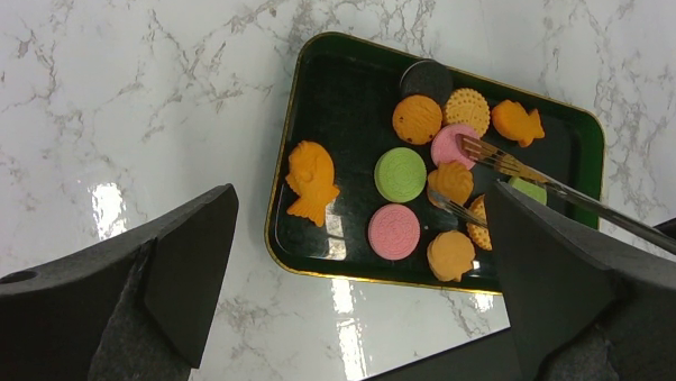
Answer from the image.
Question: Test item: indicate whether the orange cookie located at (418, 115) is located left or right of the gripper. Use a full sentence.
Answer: In this image, the orange cookie located at (418, 115) sits on the gripper's right.

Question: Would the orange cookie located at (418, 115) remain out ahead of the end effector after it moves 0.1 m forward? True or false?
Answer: True.

